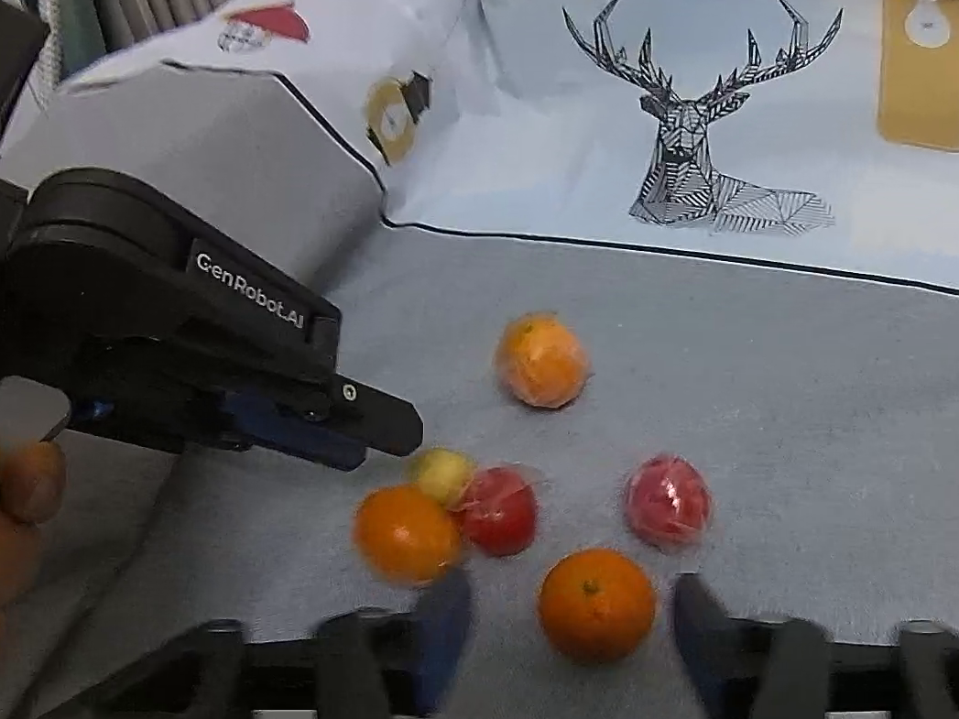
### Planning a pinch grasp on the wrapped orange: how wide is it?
4.3 centimeters

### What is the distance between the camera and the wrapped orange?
28.7 centimeters

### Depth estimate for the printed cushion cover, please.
38.6 centimeters

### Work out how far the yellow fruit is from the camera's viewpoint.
26.3 centimeters

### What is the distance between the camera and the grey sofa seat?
24.5 centimeters

